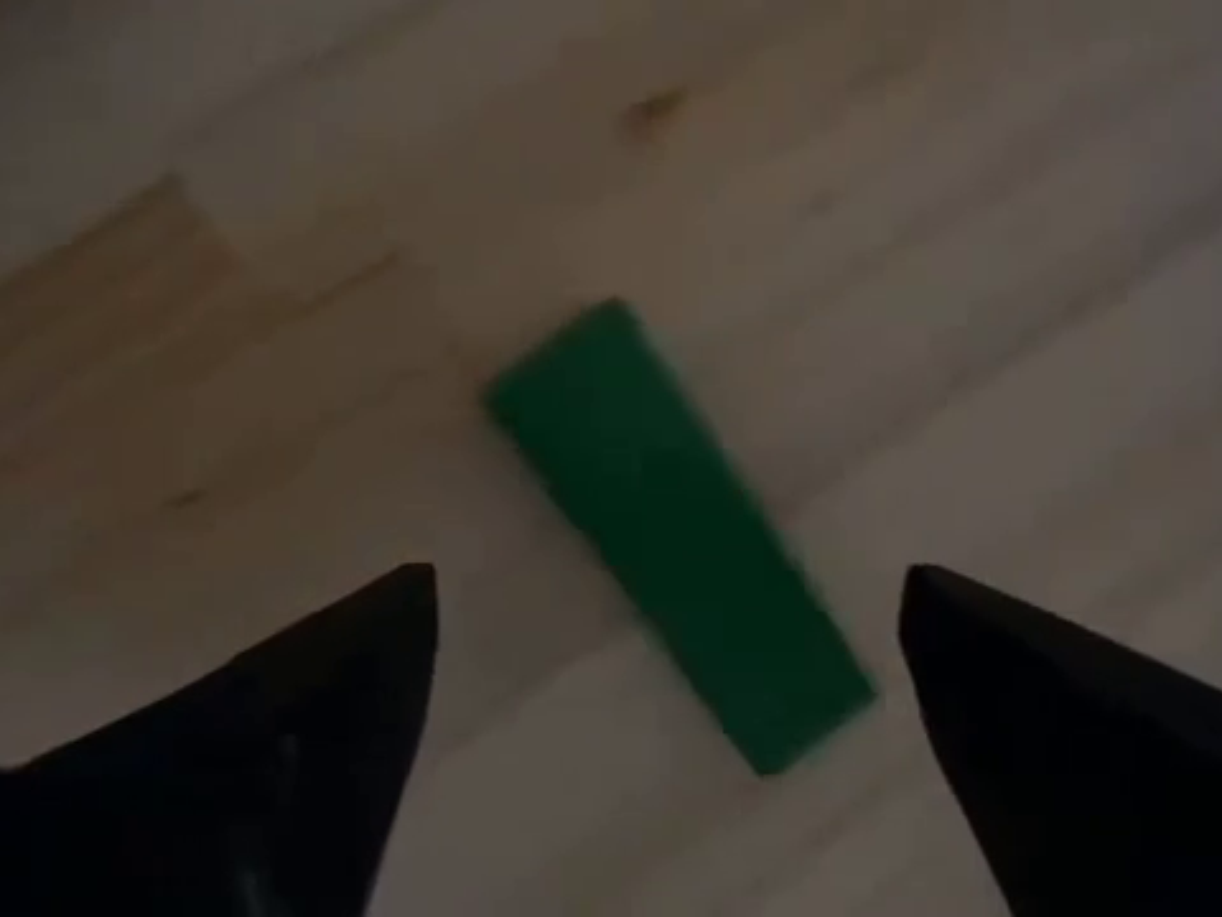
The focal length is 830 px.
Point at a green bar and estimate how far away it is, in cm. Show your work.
Location: (673, 574)
Edge pixels: (544, 342), (832, 730)
Size in the image = √((832 − 544)² + (730 − 342)²) = 483 px
Actual size ≈ 8.0 cm
Distance = focal length × actual size / size in the image = 830 × 8.0 / 483 = 13.7 cm
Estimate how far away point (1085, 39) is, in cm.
13.4
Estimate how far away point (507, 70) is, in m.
0.119
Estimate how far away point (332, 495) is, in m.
0.123
